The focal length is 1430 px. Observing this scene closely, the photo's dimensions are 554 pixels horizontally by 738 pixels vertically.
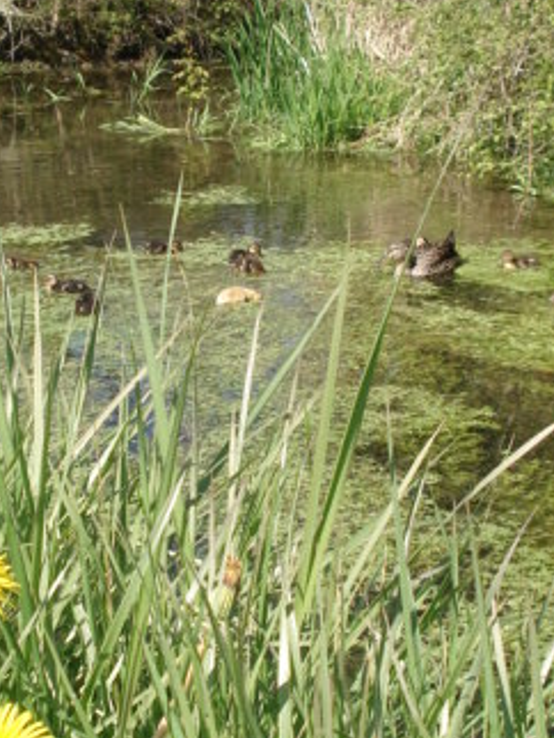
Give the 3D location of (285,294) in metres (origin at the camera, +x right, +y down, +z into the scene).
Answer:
(0.03, -0.25, 4.80)

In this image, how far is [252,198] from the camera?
657cm

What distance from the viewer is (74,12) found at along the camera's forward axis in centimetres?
1148

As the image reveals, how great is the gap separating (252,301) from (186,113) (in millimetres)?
4849

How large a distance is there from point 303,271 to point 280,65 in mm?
3352

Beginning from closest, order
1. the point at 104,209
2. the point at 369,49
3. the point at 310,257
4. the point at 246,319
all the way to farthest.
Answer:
1. the point at 246,319
2. the point at 310,257
3. the point at 104,209
4. the point at 369,49

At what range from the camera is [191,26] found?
11297 millimetres

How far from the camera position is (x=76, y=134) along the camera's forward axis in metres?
8.55

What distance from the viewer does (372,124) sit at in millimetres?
6958

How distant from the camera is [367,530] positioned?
1680mm

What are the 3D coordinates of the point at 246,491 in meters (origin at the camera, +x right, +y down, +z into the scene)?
(-0.04, 0.15, 1.71)

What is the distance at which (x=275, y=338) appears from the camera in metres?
4.26

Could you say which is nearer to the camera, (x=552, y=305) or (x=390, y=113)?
(x=552, y=305)

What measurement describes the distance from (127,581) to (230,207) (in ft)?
16.6

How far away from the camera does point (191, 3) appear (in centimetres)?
1134

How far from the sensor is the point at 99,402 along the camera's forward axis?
3.80 m

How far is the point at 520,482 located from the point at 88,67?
8.89 m

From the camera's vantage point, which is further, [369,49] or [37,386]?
[369,49]

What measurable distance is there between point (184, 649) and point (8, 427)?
1.33ft

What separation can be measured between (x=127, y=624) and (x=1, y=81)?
10.2m

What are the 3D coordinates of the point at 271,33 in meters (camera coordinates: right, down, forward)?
(-0.03, -1.91, 8.13)

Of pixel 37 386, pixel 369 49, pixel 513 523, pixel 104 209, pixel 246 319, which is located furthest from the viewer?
pixel 369 49

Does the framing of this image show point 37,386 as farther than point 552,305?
No
